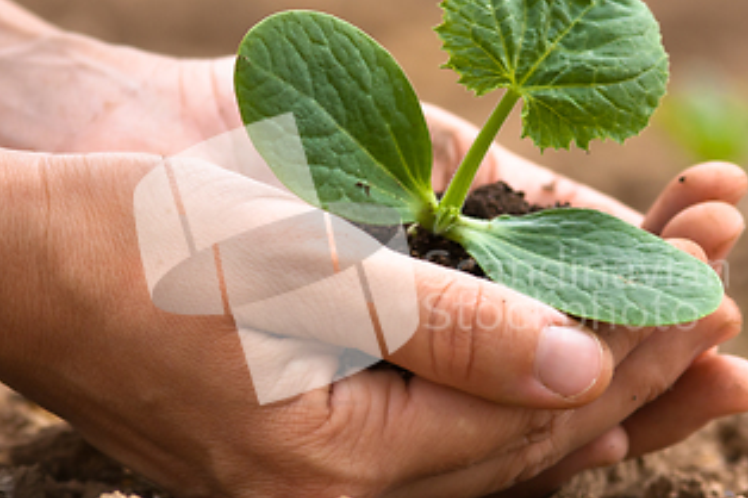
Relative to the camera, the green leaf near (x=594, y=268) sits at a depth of 31.4 cm.
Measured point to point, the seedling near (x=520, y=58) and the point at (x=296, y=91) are 5.1 cm apart.
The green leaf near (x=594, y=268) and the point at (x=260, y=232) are 7.3 cm apart.
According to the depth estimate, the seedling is 32.2 cm from the camera.
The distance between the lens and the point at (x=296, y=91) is 31.4 cm.
